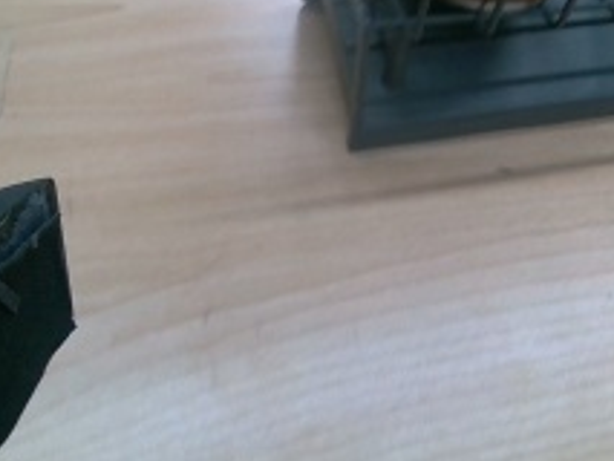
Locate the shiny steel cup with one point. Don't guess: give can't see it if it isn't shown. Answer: can't see it
distance camera the rack at x=592, y=61
Give it in inches. Use a full sentence. Don't guess: give can't see it if it isn't shown. Answer: The distance from the camera to the rack at x=592, y=61 is 9.9 inches.
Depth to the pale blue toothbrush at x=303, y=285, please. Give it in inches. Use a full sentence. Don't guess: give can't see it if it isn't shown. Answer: can't see it
